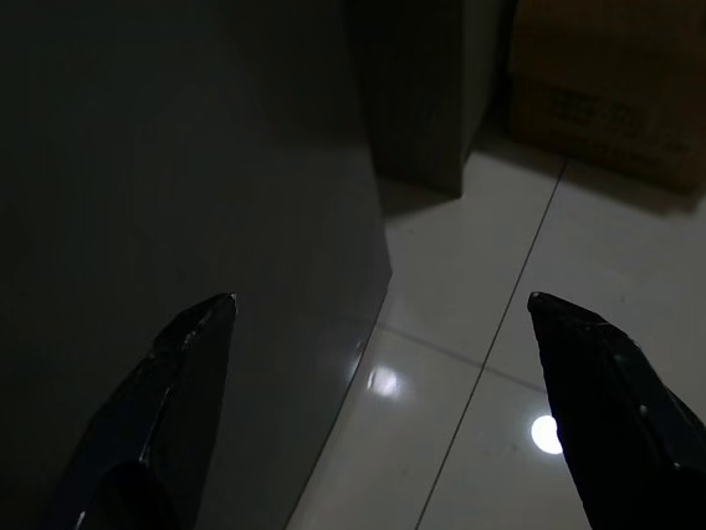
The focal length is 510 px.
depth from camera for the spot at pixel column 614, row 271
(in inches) 32.9 in.
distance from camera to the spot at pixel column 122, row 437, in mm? 69 mm.
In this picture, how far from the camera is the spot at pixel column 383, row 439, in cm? 77.3 cm.
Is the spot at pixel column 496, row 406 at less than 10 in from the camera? No.
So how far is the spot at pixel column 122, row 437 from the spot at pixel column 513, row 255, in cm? 87.2 cm.
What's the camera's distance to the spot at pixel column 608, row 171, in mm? 936 mm.
